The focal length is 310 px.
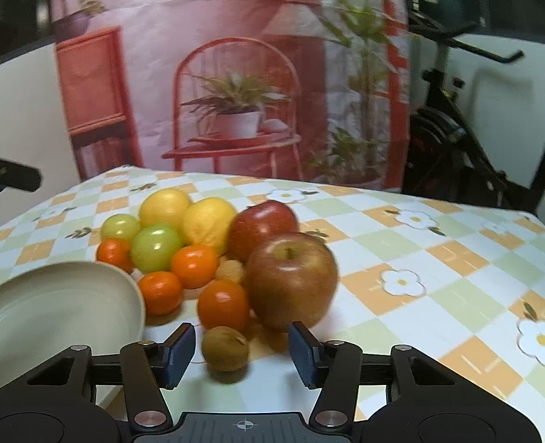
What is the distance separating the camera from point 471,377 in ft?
0.479

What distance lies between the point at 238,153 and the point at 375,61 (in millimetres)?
638

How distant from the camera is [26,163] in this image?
3.087 ft

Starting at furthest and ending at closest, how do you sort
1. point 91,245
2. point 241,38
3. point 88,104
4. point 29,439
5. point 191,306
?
point 241,38 → point 88,104 → point 91,245 → point 191,306 → point 29,439

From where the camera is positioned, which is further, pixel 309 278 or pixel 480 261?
pixel 480 261

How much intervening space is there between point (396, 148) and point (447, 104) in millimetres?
300

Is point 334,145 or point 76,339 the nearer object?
point 76,339

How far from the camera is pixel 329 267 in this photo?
0.182 metres

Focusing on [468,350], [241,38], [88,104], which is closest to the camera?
[468,350]

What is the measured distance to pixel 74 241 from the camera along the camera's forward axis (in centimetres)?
33.3

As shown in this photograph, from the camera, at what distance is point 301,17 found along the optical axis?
856mm

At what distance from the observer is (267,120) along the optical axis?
3.190ft

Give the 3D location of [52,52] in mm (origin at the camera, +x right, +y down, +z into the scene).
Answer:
(-811, -693, 822)

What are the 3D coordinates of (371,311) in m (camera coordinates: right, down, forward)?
(0.075, 0.064, 0.214)

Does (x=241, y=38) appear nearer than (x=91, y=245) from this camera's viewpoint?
No

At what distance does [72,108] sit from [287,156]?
0.716 m

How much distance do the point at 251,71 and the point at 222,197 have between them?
2.053 feet

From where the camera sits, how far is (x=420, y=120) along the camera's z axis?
1.166 m

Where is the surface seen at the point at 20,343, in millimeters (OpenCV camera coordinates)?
(-200, 93, 169)

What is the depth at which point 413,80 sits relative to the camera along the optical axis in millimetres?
1135

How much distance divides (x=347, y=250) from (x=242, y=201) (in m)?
0.180

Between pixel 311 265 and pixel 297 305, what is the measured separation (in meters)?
0.024

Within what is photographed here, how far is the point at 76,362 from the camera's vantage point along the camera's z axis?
0.067 meters
